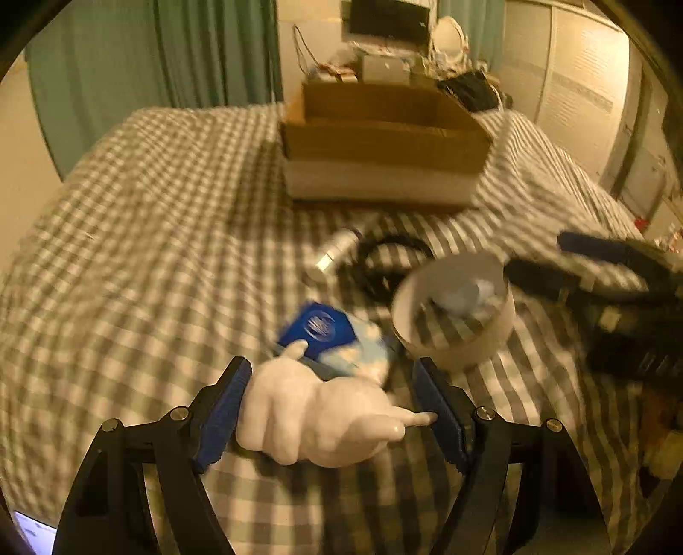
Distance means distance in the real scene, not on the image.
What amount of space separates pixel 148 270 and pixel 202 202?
14.1cm

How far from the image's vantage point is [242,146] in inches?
12.85

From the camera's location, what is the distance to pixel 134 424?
0.077m

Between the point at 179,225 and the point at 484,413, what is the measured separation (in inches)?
10.54

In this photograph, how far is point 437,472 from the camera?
99 mm

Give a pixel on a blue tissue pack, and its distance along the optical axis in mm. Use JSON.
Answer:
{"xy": [318, 329], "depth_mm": 168}

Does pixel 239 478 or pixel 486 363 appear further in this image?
pixel 486 363

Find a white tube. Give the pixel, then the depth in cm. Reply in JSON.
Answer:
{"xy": [337, 254], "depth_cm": 22.5}

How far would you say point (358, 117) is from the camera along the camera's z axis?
334mm

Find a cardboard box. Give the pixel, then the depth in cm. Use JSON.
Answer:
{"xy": [384, 141], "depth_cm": 20.6}

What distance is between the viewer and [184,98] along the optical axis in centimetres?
140.1

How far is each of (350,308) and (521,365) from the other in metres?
0.134

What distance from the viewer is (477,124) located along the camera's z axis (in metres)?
0.216

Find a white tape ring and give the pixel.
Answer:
[457, 312]

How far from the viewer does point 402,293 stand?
18.0cm

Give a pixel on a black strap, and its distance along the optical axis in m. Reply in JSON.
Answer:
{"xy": [384, 261], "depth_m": 0.237}

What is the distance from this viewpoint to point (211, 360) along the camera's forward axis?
4.75 inches

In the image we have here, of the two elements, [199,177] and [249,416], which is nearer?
[249,416]

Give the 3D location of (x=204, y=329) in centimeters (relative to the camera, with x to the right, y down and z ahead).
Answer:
(-6.9, 2.1, 13.0)

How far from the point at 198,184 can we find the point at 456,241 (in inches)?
11.82

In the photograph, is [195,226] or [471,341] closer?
[471,341]

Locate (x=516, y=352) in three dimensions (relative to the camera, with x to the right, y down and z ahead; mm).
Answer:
(115, 38, 131)
